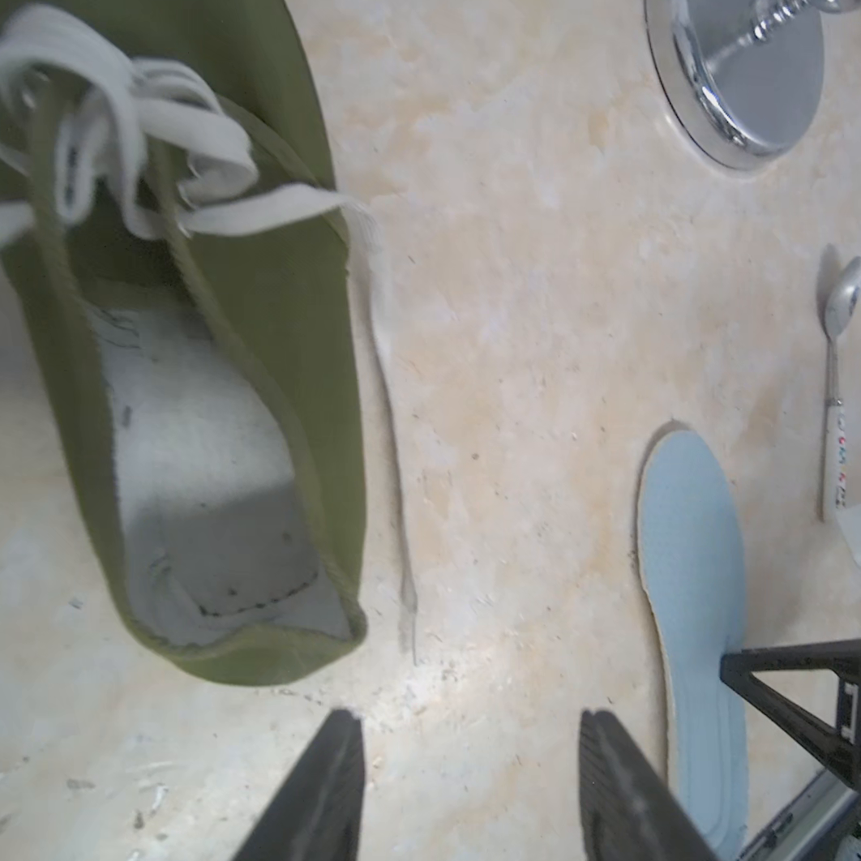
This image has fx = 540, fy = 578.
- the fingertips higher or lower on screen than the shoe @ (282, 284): lower
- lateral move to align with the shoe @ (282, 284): 0.051 meters to the left
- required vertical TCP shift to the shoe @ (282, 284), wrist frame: 0.048 meters up
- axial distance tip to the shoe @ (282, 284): 0.101 meters
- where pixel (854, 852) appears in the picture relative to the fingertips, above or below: below
